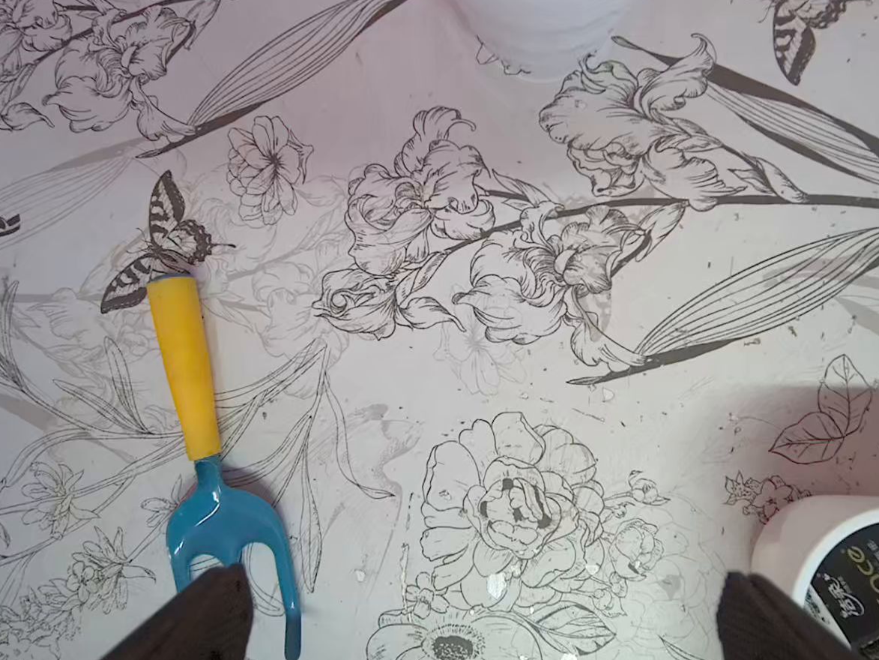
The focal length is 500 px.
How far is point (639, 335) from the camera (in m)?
0.295
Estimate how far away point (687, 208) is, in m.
0.298
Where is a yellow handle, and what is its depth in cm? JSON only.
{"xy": [173, 292], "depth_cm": 29.4}
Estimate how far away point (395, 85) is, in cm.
31.6
